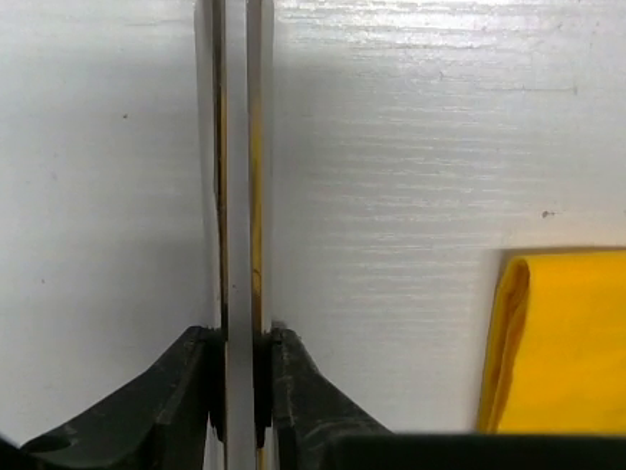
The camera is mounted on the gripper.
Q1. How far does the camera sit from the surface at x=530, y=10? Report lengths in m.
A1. 0.126 m

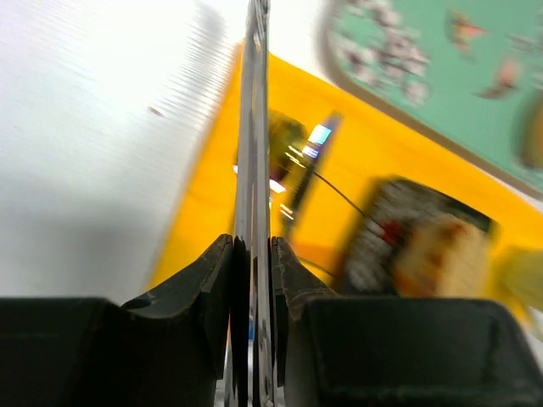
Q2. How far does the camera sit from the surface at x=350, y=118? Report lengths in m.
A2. 0.317 m

